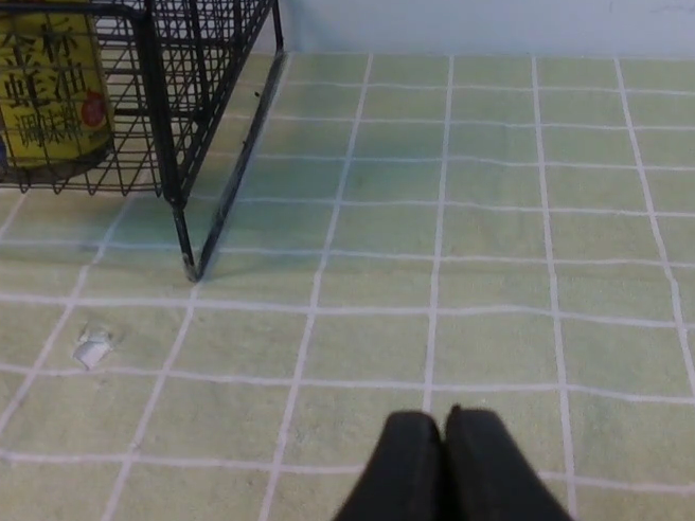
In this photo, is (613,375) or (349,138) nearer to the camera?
(613,375)

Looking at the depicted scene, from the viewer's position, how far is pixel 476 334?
1.214 feet

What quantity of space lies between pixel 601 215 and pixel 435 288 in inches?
3.75

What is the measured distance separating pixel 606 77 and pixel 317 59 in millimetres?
168

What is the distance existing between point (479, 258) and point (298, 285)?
0.08 meters

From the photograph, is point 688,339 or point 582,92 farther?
point 582,92

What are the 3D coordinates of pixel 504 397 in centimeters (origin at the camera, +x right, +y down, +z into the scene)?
(5.6, 4.9, 34.3)

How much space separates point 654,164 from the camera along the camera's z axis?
1.536 ft

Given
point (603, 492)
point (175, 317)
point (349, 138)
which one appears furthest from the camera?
point (349, 138)

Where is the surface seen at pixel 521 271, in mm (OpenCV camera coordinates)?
(73, 5, 401)

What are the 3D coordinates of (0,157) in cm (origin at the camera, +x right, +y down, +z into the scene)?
(-13.8, -4.2, 39.1)

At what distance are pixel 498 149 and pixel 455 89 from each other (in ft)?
0.22

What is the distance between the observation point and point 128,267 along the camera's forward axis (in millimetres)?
410

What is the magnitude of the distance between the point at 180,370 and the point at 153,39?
0.12m

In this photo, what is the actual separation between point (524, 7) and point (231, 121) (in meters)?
0.18

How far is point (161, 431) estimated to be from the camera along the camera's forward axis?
335mm

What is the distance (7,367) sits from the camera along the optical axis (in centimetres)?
36.3

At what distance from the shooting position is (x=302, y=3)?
554 mm

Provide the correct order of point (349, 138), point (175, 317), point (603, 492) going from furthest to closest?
1. point (349, 138)
2. point (175, 317)
3. point (603, 492)

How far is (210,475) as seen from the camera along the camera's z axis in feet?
1.05

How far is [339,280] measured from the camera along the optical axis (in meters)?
0.40

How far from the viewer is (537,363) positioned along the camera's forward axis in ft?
1.17
